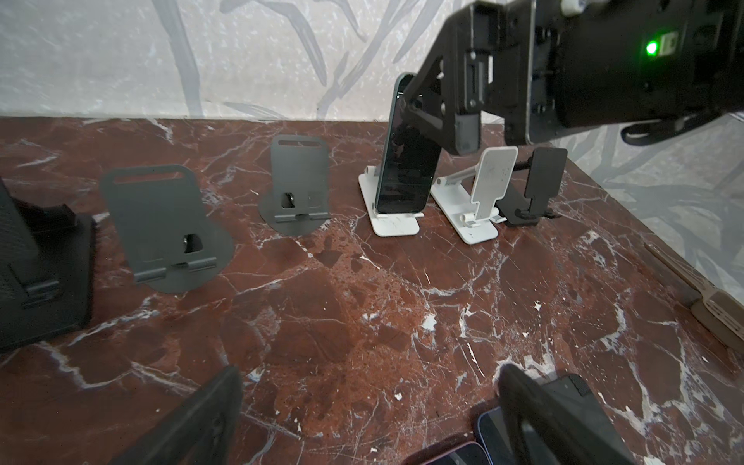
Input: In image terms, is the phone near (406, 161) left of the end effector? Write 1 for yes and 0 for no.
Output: 0
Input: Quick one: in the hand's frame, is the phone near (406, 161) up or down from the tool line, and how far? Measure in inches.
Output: Up by 0.8 in.
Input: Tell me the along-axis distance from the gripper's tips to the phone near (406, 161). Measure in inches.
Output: ~9.3 in.
